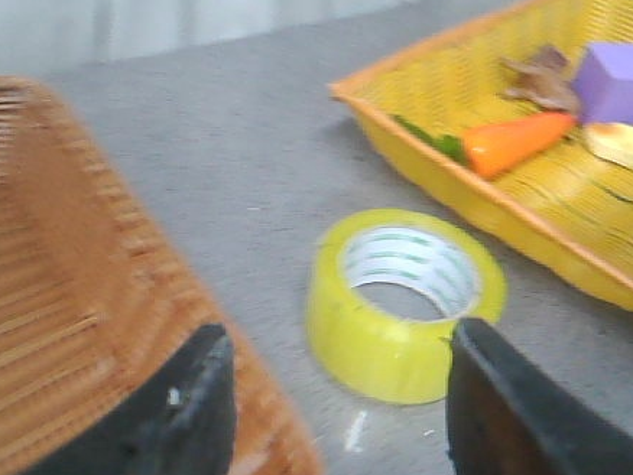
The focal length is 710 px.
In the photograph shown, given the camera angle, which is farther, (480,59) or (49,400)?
(480,59)

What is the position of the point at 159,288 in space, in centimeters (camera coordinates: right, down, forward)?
(-7.8, 2.5, 35.8)

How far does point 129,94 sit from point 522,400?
531mm

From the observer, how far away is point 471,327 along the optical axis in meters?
0.109

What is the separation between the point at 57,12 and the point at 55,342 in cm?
27.2

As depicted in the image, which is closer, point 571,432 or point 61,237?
point 571,432

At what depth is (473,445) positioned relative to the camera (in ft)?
0.327

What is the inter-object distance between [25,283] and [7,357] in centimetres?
4.9

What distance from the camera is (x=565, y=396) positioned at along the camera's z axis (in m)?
0.086

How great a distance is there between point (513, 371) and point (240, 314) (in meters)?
0.350

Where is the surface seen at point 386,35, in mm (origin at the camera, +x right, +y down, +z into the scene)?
(71, -206, 713)

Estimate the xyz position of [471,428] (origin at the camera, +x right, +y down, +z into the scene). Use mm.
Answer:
(22, 26, 100)

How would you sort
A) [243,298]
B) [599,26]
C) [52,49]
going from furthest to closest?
[599,26] > [52,49] > [243,298]

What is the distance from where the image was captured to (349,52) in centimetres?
67.4

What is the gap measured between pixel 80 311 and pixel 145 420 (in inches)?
13.27

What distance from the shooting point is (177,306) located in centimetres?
35.0

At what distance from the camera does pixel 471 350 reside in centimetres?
10.0

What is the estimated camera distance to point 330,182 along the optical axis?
533 mm

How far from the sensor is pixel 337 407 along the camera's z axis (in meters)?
0.402

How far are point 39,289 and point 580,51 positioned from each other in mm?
568

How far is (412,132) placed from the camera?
51.3cm

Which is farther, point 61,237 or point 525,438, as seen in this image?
point 61,237

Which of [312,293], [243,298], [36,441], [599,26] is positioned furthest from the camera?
[599,26]
